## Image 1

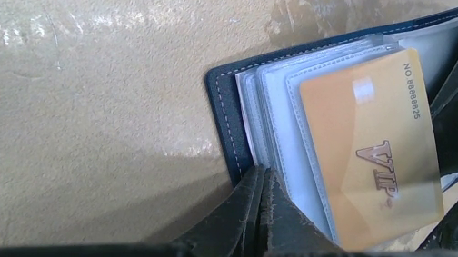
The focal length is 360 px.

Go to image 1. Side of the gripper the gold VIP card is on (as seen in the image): right
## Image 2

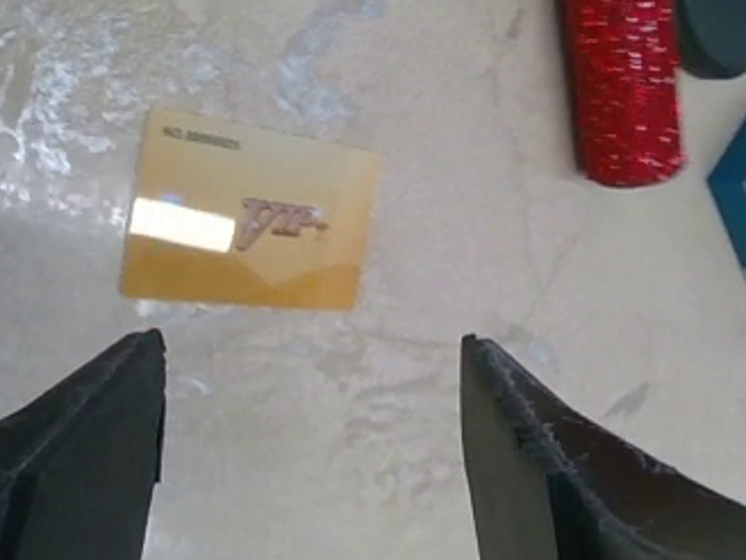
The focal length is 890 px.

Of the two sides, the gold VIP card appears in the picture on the left.
